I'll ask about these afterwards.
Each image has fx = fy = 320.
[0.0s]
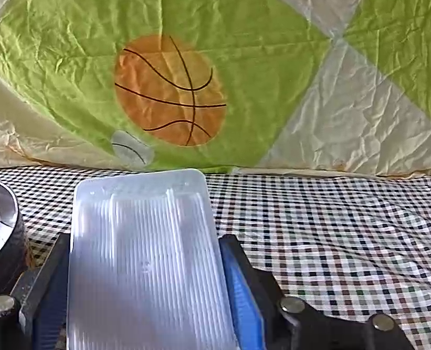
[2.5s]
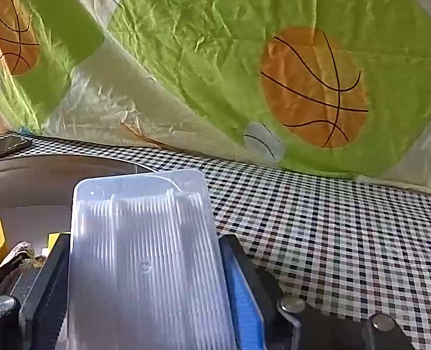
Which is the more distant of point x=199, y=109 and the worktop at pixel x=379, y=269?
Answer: In this photo, of point x=199, y=109 and the worktop at pixel x=379, y=269, the more distant one is point x=199, y=109.
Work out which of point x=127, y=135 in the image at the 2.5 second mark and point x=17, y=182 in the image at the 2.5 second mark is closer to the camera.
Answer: Looking at point x=127, y=135 in the image at the 2.5 second mark and point x=17, y=182 in the image at the 2.5 second mark, what sits nearer the lens is point x=17, y=182 in the image at the 2.5 second mark.
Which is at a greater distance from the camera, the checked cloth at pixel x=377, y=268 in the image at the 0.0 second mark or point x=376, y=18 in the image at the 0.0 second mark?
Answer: Between the checked cloth at pixel x=377, y=268 in the image at the 0.0 second mark and point x=376, y=18 in the image at the 0.0 second mark, the more distant from the lens is point x=376, y=18 in the image at the 0.0 second mark.
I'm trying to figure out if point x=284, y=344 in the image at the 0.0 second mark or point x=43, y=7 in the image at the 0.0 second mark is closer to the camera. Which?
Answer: Looking at point x=284, y=344 in the image at the 0.0 second mark and point x=43, y=7 in the image at the 0.0 second mark, the camera sits closer to point x=284, y=344 in the image at the 0.0 second mark.
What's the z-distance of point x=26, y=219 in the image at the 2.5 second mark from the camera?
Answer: Measured from the camera, point x=26, y=219 in the image at the 2.5 second mark is 285 mm away.
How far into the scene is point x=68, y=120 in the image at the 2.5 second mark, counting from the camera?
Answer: Judging by eye, point x=68, y=120 in the image at the 2.5 second mark is 504 mm from the camera.
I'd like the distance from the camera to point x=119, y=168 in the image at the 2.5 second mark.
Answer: Seen from the camera, point x=119, y=168 in the image at the 2.5 second mark lies at a depth of 302 mm.
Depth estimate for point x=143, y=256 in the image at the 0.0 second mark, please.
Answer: Point x=143, y=256 in the image at the 0.0 second mark is at a depth of 107 mm.
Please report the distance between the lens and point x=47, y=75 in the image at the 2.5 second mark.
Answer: Point x=47, y=75 in the image at the 2.5 second mark sits 480 mm from the camera.
